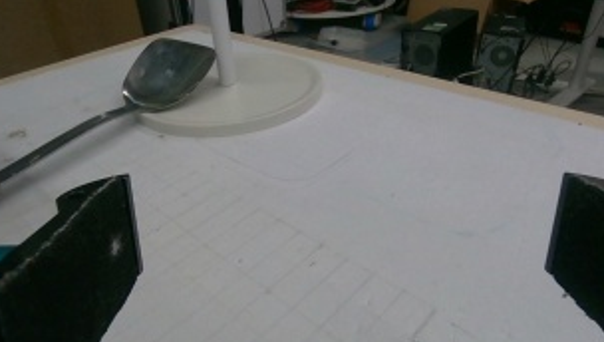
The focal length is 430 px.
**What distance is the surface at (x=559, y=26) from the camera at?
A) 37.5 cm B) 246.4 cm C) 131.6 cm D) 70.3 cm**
B

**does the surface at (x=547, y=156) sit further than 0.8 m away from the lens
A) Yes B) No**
B

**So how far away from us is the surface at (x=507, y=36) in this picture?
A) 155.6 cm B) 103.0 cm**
A

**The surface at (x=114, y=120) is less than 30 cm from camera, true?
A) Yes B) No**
B

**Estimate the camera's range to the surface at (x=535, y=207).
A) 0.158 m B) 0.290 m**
B

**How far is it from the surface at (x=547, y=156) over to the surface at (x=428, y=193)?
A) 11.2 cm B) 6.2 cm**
A

